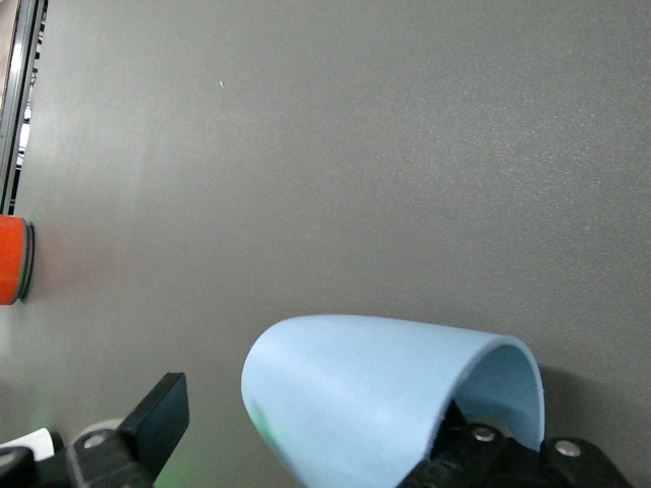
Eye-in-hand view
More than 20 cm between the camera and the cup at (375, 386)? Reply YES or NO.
NO
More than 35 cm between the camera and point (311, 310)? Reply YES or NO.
NO
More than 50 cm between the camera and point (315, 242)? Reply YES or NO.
NO
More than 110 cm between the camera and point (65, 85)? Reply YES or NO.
NO
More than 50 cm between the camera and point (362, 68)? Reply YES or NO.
NO
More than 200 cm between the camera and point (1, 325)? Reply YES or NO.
NO
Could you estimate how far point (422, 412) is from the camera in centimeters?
Roughly 9.9 cm from the viewpoint.
